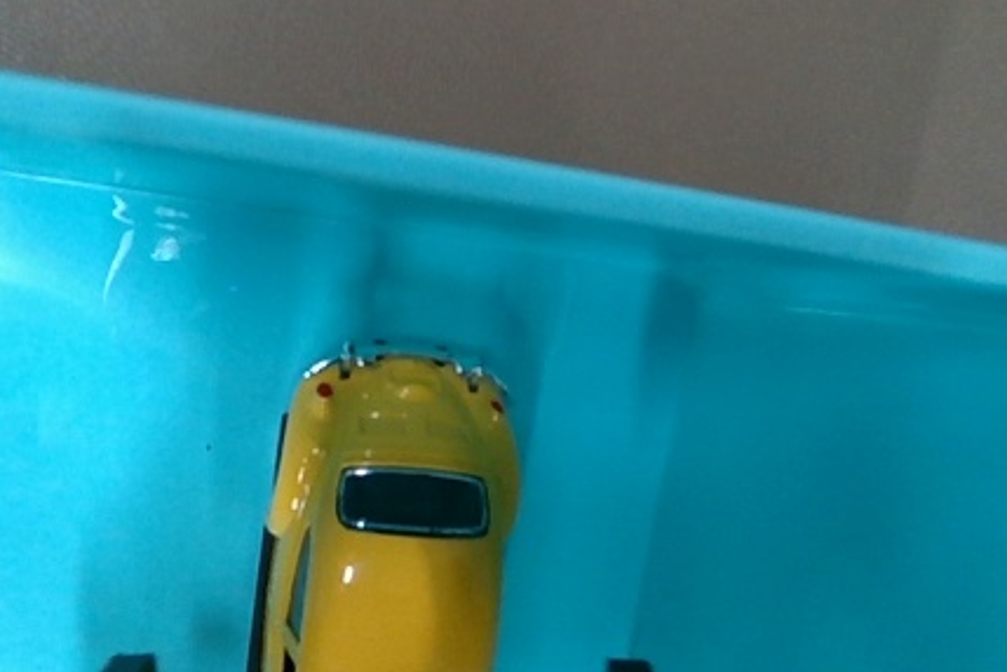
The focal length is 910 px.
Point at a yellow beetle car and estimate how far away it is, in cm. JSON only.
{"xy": [397, 475], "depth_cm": 15.3}
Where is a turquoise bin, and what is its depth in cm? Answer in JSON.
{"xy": [850, 466], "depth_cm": 15.0}
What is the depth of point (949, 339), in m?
0.133
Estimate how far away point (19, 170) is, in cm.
15.6
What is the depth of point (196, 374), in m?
0.173
